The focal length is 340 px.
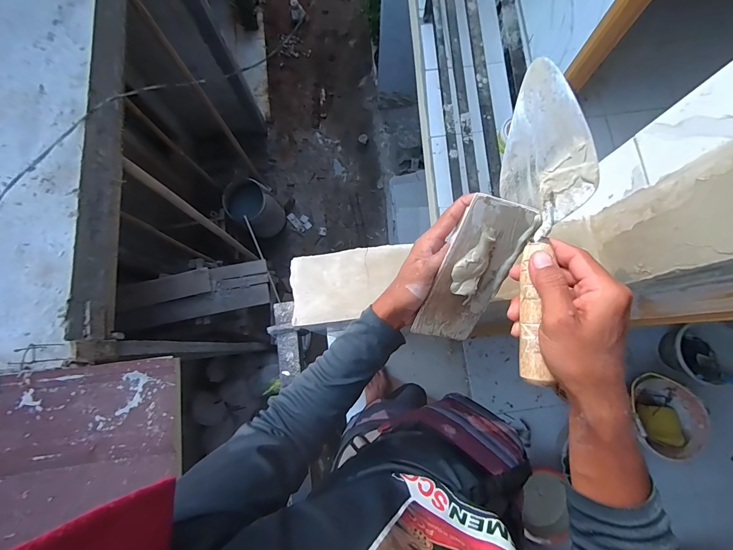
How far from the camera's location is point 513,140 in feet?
1.216

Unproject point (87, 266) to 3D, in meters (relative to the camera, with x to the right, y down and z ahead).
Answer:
(-1.242, -0.038, 1.530)

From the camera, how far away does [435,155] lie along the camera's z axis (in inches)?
69.81

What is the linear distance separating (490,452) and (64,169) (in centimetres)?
194.9

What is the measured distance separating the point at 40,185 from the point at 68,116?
1.095ft

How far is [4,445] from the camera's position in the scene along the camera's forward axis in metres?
1.191

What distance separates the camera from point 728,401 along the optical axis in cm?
131.5

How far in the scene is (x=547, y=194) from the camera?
353mm

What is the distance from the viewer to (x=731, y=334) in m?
1.347

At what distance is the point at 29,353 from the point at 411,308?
1.625m

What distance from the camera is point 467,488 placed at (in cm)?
46.4

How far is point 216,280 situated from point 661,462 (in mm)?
2719

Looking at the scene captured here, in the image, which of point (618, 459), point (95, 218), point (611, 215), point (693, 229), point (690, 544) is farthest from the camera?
point (95, 218)

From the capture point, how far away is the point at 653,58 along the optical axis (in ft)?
5.326

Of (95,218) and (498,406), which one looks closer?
(498,406)

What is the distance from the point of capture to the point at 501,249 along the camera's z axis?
0.374 meters

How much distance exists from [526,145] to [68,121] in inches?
78.36

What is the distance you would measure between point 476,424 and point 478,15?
1.313 meters

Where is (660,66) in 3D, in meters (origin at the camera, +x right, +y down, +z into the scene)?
(1.380, -0.980, 1.609)

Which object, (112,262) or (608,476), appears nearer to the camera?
(608,476)

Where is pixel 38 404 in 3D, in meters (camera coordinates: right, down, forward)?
(-1.148, 0.454, 1.202)

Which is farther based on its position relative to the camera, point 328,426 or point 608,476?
point 328,426

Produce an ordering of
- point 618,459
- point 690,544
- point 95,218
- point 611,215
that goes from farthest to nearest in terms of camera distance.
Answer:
point 95,218 > point 690,544 > point 611,215 > point 618,459
